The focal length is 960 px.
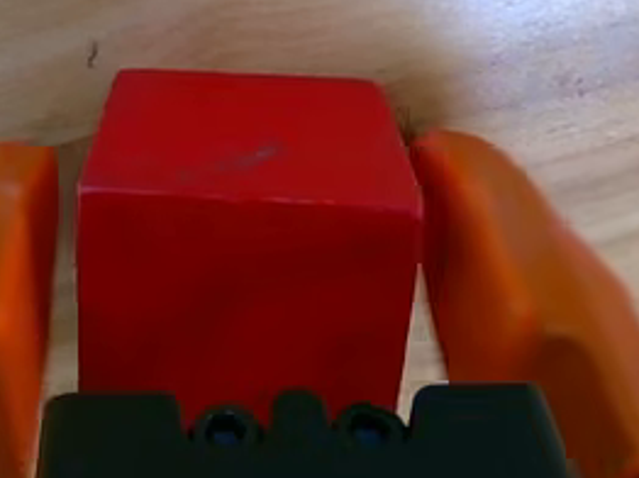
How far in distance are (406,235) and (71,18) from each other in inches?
2.43

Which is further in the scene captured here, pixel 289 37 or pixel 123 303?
pixel 289 37

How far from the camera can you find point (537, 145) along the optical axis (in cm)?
15.2

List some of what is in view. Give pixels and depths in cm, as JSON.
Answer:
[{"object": "red cube", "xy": [242, 230], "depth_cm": 10.9}]

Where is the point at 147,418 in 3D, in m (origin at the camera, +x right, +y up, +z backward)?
(-0.014, -0.015, -0.081)

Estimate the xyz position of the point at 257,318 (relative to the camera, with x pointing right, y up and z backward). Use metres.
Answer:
(-0.007, -0.009, -0.115)

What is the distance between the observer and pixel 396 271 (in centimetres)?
11.3

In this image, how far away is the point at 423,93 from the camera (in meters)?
0.147

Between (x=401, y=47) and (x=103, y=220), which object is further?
(x=401, y=47)

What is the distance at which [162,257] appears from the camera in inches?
4.31

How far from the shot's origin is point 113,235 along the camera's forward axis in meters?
0.107

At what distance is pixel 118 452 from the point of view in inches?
3.05

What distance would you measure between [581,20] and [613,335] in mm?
56

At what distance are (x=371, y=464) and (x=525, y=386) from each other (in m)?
0.018

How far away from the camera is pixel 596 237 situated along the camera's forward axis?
0.529 ft

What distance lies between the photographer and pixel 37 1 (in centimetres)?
13.5

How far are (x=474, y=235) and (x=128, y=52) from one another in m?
0.058

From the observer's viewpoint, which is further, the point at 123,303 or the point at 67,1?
the point at 67,1
